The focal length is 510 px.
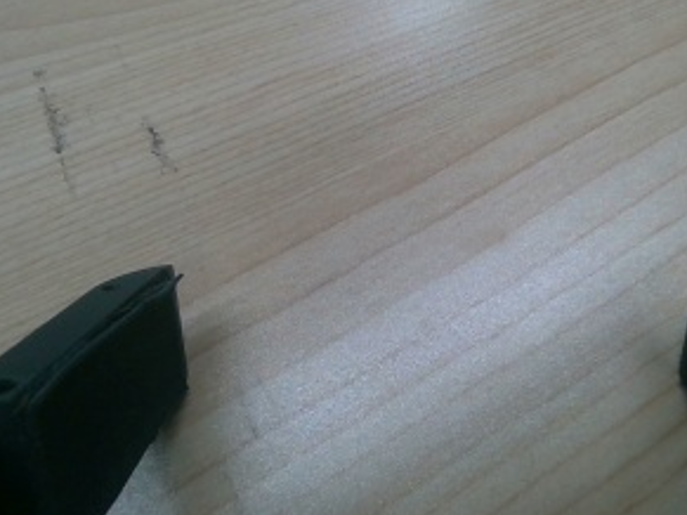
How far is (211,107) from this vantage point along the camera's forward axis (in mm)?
128

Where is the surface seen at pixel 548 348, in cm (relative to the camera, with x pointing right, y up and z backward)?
(4.0, -1.8, -9.7)

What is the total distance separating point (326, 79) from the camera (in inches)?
5.13

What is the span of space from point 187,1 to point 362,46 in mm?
53

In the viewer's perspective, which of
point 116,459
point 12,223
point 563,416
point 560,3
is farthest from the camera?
point 560,3

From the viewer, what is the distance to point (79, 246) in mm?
114

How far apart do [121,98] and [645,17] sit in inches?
5.53

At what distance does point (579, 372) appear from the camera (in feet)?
0.310

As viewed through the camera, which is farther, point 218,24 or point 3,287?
point 218,24

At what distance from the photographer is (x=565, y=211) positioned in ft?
0.359

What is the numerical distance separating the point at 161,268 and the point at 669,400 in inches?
3.66

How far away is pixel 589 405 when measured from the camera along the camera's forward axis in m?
0.092

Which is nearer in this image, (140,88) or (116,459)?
(116,459)

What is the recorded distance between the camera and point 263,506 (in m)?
0.089

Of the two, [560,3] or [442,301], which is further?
[560,3]

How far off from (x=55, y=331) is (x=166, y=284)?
0.018 meters

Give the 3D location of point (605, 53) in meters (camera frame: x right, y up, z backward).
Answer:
(0.069, 0.054, -0.129)

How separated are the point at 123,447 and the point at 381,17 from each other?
0.120m

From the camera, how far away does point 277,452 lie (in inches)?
3.65

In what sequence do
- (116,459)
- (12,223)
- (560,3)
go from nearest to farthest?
(116,459)
(12,223)
(560,3)

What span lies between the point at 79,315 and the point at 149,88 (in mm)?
81

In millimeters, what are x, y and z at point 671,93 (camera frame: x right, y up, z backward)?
(82, 41, -122)

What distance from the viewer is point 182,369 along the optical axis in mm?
95
